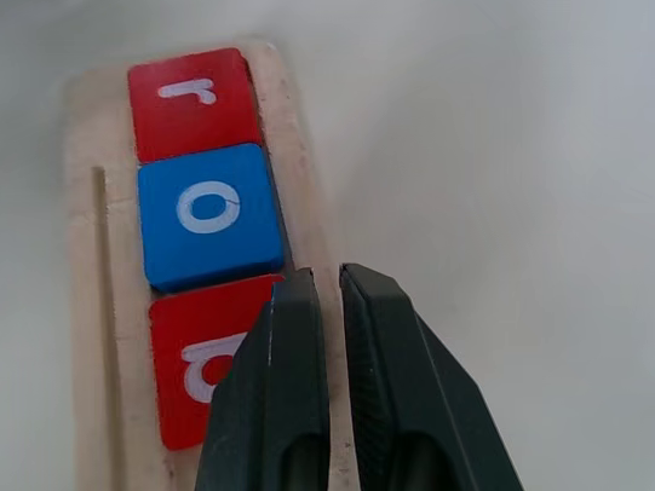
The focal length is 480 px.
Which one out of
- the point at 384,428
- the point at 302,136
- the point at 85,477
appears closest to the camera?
the point at 384,428

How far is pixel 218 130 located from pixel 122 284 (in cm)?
4.4

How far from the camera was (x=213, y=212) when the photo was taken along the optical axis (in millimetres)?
107

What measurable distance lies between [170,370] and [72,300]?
3.8 centimetres

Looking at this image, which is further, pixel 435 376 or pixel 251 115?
pixel 251 115

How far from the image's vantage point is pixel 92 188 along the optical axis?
115mm

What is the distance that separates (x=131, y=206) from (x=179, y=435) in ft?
0.182

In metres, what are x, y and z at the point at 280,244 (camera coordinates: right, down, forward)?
(-0.011, 0.000, 0.105)

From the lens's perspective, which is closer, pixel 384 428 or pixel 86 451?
pixel 384 428

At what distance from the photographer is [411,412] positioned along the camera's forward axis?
0.061 m

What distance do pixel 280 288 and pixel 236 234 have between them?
2.5cm

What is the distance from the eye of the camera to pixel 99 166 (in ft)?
0.386

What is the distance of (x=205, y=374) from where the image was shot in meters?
0.091

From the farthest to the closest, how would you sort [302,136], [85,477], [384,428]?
[302,136]
[85,477]
[384,428]

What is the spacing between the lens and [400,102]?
137 mm

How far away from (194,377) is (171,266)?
0.025 meters

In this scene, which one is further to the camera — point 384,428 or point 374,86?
point 374,86

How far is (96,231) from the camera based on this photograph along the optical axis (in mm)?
110

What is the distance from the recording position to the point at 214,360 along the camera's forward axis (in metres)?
0.092

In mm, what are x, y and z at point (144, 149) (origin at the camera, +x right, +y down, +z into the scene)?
(-45, -24, 114)

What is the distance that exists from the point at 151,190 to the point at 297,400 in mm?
68

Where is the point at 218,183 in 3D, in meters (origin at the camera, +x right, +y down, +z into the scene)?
(-0.025, -0.014, 0.110)

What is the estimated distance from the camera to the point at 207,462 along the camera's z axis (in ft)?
0.199
